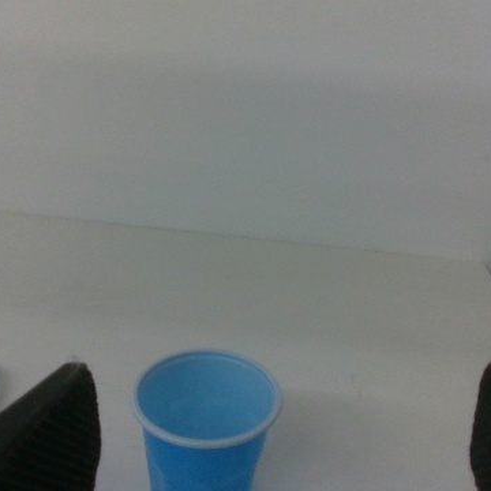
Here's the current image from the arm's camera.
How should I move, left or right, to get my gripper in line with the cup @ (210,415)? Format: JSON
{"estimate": "left"}
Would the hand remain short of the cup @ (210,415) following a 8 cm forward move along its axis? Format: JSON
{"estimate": true}
